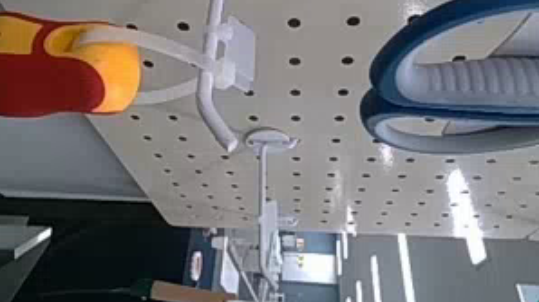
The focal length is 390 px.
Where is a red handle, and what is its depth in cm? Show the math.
Position in the image: (2, 66)
Endpoints: (22, 15), (22, 116)
Size in the image = 116 - 15 = 101 px
Real size ≈ 2.9 cm
Depth = focal length × real size / size in the image = 390 × 2.9 / 101 = 11.2 cm
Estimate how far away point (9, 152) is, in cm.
43.1
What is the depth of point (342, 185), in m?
0.348
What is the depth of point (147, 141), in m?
0.315
